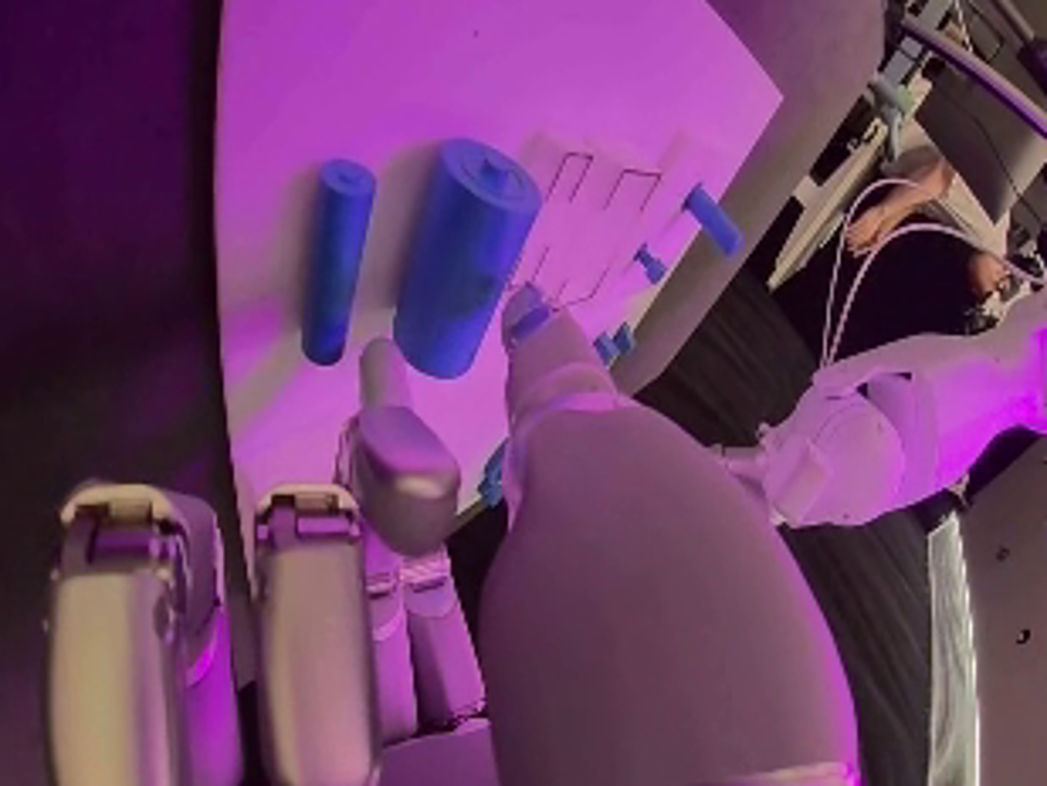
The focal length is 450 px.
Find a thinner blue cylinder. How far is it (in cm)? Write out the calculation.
Position in the image: (337, 259)
Edge pixels: (318, 360), (350, 163)
Size in the image = √((350 - 318)² + (360 - 163)²) = 200 px
True size ≈ 4.8 cm
Depth = focal length × true size / size in the image = 450 × 4.8 / 200 = 10.8 cm
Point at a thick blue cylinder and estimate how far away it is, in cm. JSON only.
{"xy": [459, 259], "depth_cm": 12.4}
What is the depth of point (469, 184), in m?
0.11
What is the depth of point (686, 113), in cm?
19.9
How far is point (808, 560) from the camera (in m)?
1.41
